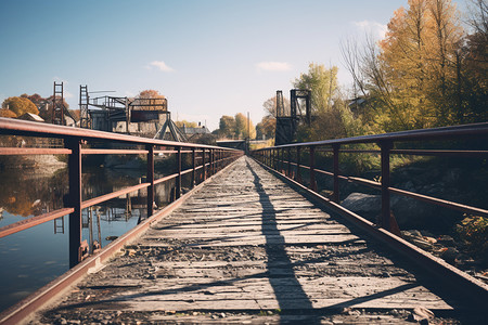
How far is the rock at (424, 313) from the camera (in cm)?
165.6
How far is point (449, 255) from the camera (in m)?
3.758
